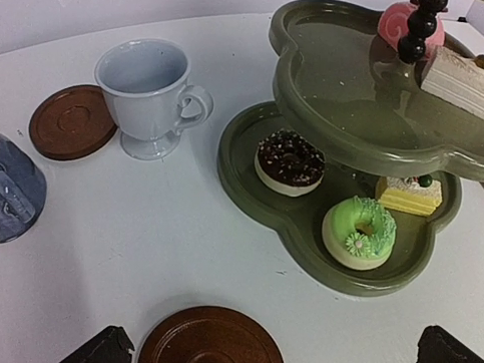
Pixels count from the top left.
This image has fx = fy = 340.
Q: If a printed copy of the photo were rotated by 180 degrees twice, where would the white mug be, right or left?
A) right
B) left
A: B
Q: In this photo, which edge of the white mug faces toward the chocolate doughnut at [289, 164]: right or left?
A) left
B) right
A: B
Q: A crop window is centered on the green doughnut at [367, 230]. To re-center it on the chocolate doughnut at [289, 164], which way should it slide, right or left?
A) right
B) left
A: B
